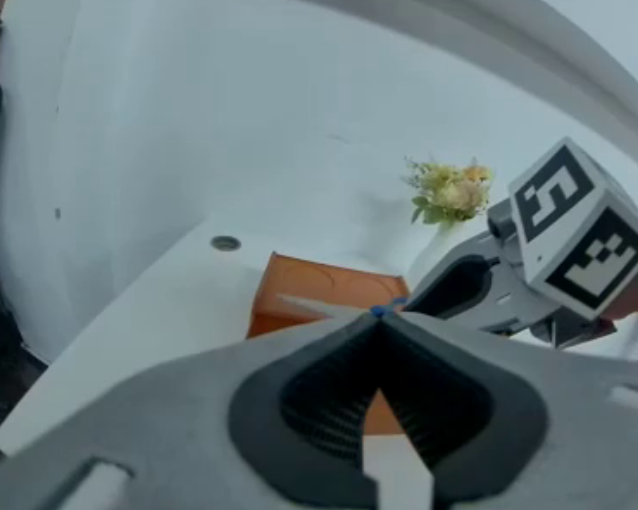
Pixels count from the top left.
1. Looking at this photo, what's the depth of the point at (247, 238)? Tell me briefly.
Roughly 26.1 inches from the viewpoint.
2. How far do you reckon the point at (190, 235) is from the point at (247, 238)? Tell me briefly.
About 5.3 inches apart.
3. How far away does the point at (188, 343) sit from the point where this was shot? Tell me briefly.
Depth: 14.3 inches.
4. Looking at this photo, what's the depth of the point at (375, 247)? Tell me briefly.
About 27.7 inches from the camera.
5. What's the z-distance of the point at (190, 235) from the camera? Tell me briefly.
Somewhere near 23.7 inches.
